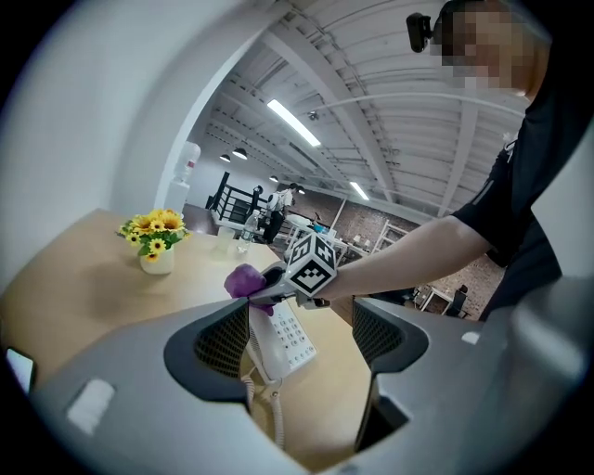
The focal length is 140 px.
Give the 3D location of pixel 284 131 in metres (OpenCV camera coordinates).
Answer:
(-0.349, -2.662, 3.156)

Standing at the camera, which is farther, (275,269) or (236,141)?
(236,141)

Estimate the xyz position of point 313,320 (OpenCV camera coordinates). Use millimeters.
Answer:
(53, 305, 444)

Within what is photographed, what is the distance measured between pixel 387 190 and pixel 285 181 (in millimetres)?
3902

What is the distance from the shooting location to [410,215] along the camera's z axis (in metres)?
3.676

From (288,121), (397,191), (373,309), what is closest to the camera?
(373,309)

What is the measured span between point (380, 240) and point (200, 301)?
4835 millimetres

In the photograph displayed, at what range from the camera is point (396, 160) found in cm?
244.7

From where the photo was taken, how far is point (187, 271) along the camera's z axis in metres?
0.387

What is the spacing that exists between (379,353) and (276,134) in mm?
4702

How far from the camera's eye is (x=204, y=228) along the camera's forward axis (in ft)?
9.180

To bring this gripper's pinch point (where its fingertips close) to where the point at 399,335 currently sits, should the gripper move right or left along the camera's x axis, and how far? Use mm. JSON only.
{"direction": "right", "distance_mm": 33}

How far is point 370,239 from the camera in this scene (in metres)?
4.342

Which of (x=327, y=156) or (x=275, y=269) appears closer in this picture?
(x=275, y=269)

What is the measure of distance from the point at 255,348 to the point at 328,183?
18.817ft

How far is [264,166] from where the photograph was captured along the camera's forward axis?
544.8cm

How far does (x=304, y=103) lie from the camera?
6.907 feet

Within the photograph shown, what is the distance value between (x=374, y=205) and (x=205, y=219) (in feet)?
17.217

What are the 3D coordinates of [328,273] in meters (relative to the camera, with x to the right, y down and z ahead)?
(0.048, 0.064, 0.219)

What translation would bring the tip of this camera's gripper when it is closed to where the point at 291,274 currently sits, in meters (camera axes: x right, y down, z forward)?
(-0.017, 0.010, 0.104)

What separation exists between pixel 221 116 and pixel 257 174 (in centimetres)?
258.4

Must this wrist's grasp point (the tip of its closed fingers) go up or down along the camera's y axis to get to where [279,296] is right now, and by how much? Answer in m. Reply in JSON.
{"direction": "down", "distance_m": 0.066}

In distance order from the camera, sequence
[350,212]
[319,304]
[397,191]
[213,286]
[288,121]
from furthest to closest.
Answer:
[350,212], [397,191], [288,121], [213,286], [319,304]

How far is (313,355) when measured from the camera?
282mm

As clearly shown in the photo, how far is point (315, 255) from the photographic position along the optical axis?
8.10 inches

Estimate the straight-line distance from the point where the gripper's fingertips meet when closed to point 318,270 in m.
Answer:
0.108

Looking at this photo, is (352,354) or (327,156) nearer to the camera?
(352,354)
